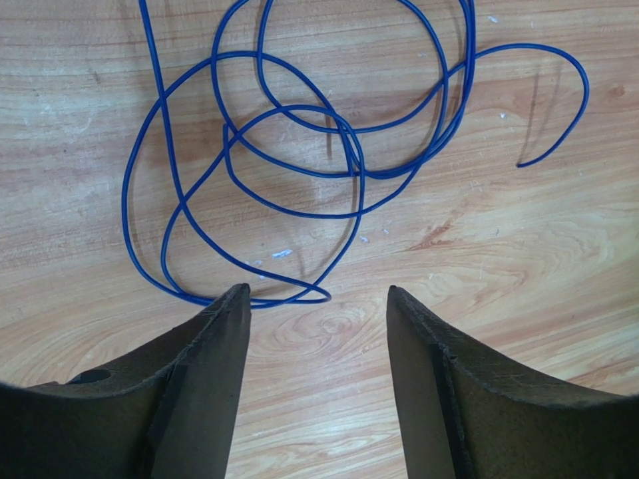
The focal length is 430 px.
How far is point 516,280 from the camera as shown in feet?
0.783

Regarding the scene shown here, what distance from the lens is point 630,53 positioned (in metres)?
0.198

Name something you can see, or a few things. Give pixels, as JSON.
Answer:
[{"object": "thin blue cable", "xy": [288, 150]}]

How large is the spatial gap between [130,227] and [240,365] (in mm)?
74

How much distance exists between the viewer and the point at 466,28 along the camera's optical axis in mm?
171

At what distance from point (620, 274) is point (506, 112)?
14.7 centimetres

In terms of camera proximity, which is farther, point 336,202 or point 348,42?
point 336,202

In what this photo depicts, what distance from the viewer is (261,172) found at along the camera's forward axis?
0.561 ft

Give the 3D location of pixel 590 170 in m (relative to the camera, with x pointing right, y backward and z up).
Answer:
(0.139, -0.221, 0.035)

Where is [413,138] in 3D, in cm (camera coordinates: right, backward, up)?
(4.0, -18.4, 4.3)

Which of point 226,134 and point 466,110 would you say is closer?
point 226,134

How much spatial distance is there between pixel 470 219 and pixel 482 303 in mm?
55

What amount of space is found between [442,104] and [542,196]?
80 millimetres

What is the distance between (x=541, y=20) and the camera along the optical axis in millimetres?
179

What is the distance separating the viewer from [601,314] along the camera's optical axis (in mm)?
275

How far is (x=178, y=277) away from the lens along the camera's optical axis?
179 mm

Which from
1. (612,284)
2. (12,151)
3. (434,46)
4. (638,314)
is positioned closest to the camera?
(12,151)

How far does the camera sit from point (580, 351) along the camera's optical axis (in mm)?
285
